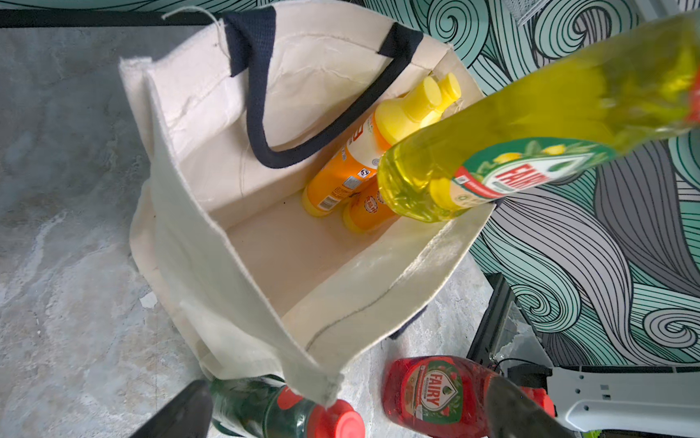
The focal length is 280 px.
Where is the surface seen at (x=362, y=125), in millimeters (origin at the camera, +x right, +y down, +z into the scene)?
(14, -100, 323)

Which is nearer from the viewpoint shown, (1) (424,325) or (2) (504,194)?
(2) (504,194)

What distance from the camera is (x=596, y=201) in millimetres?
541

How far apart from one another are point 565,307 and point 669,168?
337 mm

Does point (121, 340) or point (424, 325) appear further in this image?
point (424, 325)

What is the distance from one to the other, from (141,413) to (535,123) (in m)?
0.375

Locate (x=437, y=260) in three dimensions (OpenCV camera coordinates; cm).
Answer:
(6.8, 3.1, 21.7)

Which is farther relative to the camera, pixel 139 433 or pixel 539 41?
pixel 539 41

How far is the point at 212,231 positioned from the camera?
103mm

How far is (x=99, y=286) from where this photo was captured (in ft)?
0.868

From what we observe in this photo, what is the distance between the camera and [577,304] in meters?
0.638

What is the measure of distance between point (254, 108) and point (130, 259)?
218 mm

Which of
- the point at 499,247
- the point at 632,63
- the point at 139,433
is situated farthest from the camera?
the point at 499,247

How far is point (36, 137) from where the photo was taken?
0.917 ft

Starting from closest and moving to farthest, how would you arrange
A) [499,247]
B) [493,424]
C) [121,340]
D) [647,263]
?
[493,424] < [121,340] < [647,263] < [499,247]

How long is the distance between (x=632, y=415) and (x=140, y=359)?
528mm

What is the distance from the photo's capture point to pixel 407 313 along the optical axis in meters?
0.163

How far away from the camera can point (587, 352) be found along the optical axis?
67.2cm

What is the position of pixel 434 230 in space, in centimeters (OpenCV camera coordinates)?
(7.4, 1.0, 24.1)

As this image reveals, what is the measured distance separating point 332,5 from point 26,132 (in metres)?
0.324

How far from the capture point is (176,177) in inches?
4.11

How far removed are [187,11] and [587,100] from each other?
1.857ft

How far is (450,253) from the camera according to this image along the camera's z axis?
0.730ft
